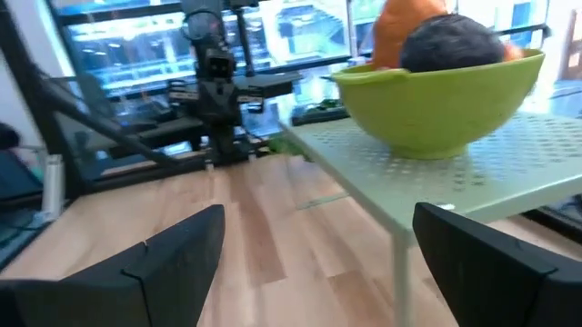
<question>In end-effector terms, how much left/right and up/down until the tool tip points at the green strainer bowl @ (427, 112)? I need it in centimeters. Leave out the unit. Use signs: + is right and up.</question>
<answer>(+7.1, +2.2)</answer>
<question>What forward advance puts the fingertips level with the green strainer bowl? I need it in centimeters. Leave out the unit.</question>
<answer>8.7</answer>
